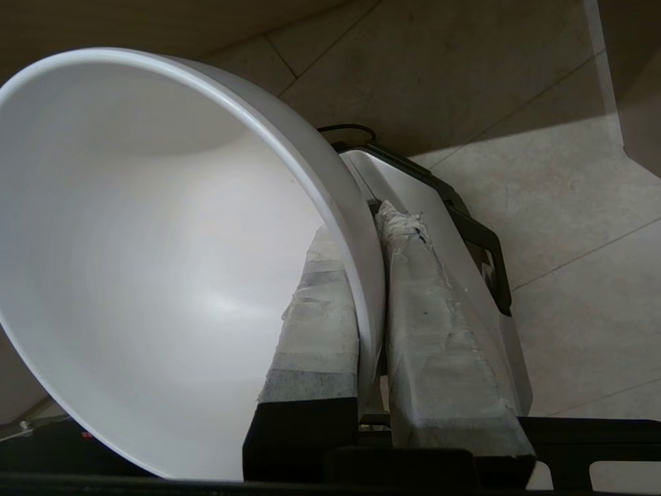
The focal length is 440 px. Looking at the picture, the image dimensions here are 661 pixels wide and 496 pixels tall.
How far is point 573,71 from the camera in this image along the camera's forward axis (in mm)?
820

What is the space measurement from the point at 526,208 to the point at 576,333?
1.055 feet

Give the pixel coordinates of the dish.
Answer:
(150, 262)

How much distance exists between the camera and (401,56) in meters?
0.91

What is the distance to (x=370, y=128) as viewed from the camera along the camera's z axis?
97.8cm

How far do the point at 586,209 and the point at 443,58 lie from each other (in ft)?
1.38

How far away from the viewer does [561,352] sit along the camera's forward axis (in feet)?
3.40

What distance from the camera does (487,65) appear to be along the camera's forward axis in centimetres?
86.2

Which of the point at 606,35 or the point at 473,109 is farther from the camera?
the point at 473,109

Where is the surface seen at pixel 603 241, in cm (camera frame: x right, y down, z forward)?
(56.7, -1.3, 91.7)

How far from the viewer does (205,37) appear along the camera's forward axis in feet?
2.58

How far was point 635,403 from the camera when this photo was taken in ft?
3.36

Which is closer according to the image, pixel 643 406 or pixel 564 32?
pixel 564 32

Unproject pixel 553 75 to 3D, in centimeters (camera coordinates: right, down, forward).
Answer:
(42.1, -32.5, 83.3)

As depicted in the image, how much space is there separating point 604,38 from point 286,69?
61.5 centimetres

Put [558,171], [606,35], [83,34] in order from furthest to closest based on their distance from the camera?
[558,171], [606,35], [83,34]

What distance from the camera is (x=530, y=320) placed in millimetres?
1031

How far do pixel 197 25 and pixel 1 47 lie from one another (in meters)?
0.27
